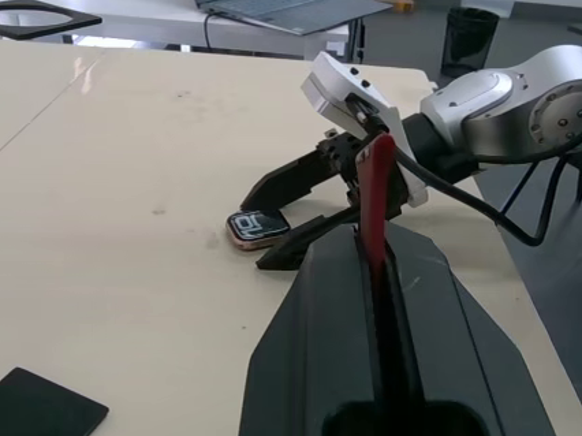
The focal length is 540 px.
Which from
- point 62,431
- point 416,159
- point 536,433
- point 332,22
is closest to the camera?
point 536,433

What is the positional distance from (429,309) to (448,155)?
295mm

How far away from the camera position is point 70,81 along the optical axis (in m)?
0.586

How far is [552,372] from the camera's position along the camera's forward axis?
11.69 inches

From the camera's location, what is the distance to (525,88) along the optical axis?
12.39 inches

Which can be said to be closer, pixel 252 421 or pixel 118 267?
pixel 252 421

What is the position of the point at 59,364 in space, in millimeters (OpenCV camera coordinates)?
(-118, 74, 285)

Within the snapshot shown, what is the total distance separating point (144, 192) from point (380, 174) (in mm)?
358

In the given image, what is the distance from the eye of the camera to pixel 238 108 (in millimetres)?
554

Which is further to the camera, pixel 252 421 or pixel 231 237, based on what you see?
pixel 231 237

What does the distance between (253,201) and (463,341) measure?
32.3 centimetres

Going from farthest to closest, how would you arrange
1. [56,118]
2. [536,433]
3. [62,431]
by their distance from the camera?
[56,118], [62,431], [536,433]

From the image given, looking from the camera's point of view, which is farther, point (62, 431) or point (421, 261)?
point (62, 431)

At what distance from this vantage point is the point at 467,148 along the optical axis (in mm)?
341

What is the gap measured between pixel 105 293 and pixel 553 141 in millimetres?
283

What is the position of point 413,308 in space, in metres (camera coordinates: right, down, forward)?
(0.016, 0.012, 0.070)

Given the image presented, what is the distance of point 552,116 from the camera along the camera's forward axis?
30.6cm

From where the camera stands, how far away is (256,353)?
71 millimetres

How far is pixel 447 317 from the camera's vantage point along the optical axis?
0.225 feet

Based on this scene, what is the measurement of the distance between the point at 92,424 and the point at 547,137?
0.948 ft

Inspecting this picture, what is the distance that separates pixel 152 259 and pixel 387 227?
0.948ft

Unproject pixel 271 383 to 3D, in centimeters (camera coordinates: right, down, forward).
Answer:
(-0.2, 2.0, 6.6)

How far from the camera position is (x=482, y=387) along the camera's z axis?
0.061 metres
